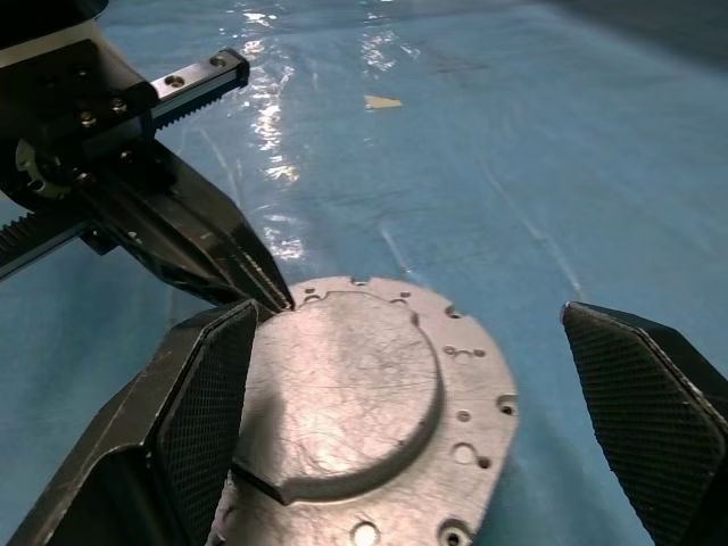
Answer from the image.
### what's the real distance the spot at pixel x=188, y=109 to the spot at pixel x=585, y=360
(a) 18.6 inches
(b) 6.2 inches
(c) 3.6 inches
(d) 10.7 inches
(b)

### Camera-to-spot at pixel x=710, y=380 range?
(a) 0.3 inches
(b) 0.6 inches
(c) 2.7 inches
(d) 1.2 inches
(c)

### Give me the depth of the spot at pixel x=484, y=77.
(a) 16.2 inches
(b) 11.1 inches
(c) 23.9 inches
(a)

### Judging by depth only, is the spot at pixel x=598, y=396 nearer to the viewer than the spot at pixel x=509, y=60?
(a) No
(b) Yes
(b)

